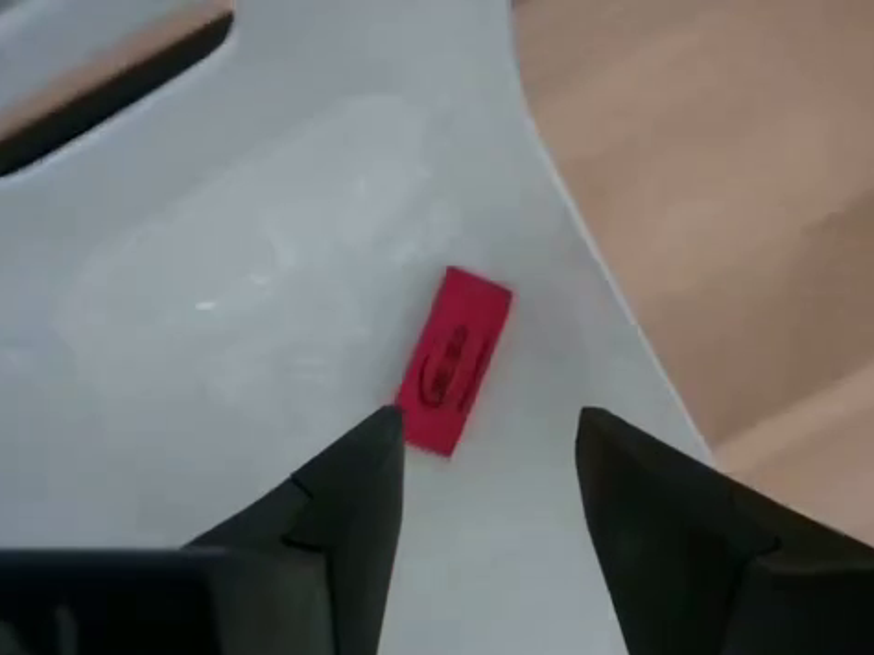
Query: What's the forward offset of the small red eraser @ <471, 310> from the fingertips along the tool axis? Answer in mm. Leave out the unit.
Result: 60
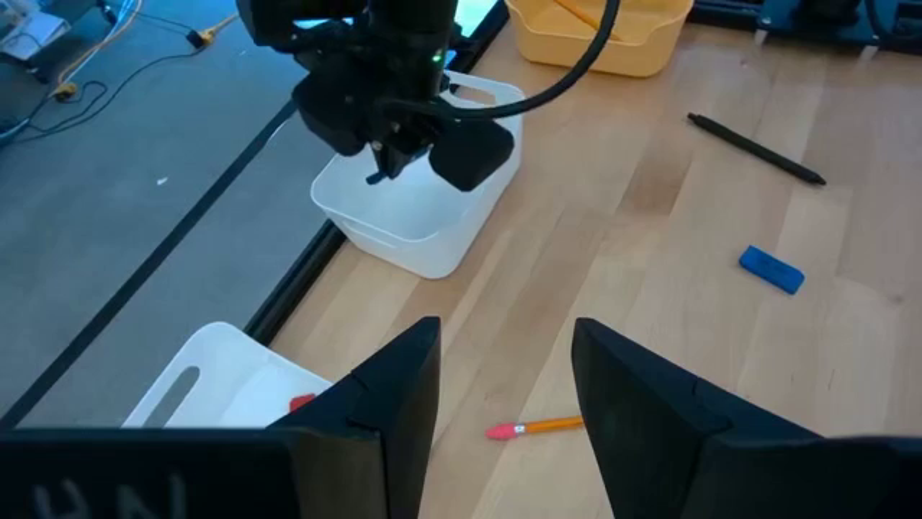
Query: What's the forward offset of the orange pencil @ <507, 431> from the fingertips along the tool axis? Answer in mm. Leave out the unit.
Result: 202
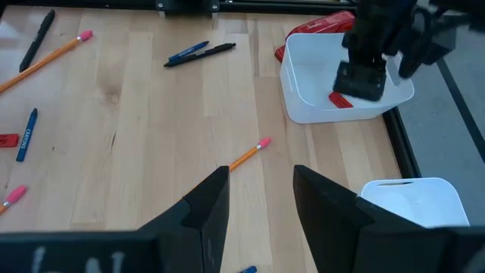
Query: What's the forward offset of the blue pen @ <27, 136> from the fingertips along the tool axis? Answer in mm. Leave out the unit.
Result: 260
